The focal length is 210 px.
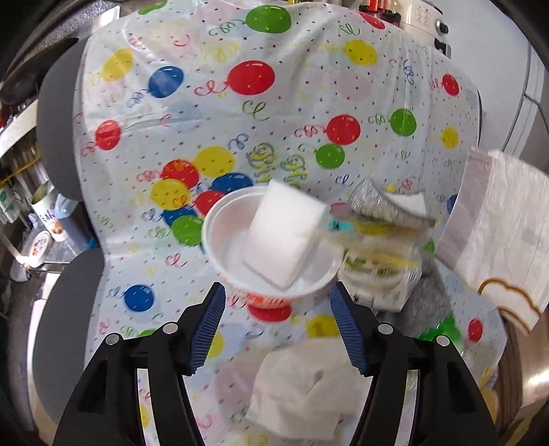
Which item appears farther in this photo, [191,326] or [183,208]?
[183,208]

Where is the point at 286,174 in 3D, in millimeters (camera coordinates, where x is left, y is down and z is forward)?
(-12, -74, 255)

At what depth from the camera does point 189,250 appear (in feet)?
0.923

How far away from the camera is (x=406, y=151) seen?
255mm

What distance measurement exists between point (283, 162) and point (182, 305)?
0.707 feet

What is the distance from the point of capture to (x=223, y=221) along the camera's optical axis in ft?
0.777

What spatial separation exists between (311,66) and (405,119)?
15.8 cm

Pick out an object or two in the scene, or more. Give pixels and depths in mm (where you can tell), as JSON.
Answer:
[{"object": "white paper bowl", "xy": [230, 241], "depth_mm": 259}, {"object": "white block", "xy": [285, 233]}, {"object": "crumpled white napkin", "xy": [302, 388], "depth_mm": 144}, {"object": "balloon-print plastic cloth", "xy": [240, 103], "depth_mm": 187}, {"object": "silver wrapper", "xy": [381, 206]}]

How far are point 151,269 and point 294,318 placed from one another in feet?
0.677

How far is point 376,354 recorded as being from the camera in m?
0.063

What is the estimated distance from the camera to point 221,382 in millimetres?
172

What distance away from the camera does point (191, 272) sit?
265mm

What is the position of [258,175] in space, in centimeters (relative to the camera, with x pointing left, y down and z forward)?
(2.1, -7.0, 24.6)

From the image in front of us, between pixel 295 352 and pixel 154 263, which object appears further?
pixel 154 263

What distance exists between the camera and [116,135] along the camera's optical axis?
18.4 cm

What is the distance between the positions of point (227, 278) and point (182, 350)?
10.1cm

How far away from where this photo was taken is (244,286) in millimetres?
164

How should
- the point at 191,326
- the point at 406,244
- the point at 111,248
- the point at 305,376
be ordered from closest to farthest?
the point at 191,326 < the point at 305,376 < the point at 406,244 < the point at 111,248
